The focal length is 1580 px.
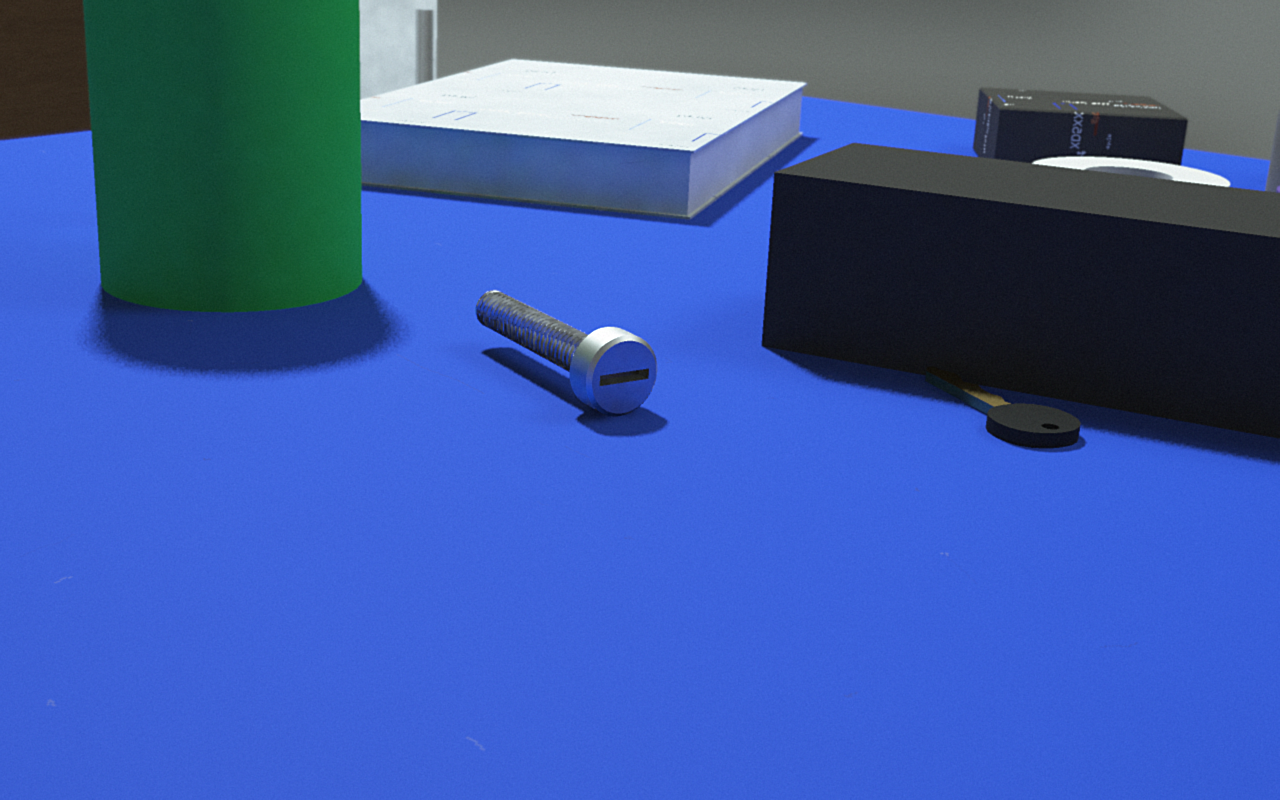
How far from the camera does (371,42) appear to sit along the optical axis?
2.486 meters

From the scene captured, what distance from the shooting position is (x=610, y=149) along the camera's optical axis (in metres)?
0.568

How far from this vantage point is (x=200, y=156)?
0.409 m

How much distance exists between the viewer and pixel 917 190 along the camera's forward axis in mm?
386

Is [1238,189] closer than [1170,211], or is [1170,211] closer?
[1170,211]

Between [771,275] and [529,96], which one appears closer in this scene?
[771,275]

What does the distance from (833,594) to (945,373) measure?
13.0cm

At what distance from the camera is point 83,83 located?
4.558 m

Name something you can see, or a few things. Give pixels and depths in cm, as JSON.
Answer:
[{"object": "bolt", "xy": [592, 360], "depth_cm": 34.8}, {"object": "mug", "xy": [226, 151], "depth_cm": 41.0}]

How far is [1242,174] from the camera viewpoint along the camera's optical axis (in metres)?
0.715

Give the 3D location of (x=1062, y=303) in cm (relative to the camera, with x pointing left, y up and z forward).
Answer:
(-10.1, 2.3, 37.7)

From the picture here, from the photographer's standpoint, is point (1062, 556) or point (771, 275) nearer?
point (1062, 556)

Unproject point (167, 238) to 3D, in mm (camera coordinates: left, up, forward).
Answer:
(125, 43, 417)

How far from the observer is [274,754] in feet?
0.708

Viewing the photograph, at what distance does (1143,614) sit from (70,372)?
0.244 m

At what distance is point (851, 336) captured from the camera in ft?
1.324

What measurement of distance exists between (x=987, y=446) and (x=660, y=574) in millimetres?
104

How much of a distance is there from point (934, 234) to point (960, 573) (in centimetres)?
12.7
